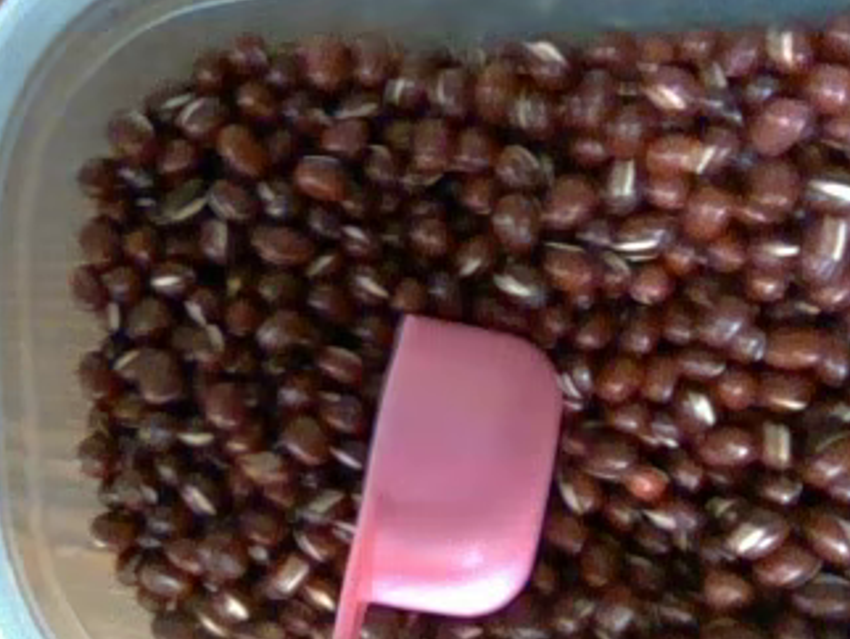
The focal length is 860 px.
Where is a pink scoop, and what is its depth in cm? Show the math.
Location: (471, 405)
Endpoints: (363, 495), (539, 530)
Span in pixels = √((539 − 363)² + (530 − 495)²) = 179 px
Physical span ≈ 2.6 cm
Distance = focal length × physical span ÷ span in pixels = 860 × 2.6 ÷ 179 = 12.5 cm
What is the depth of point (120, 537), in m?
0.134
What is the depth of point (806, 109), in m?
0.109
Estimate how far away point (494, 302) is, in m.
0.122
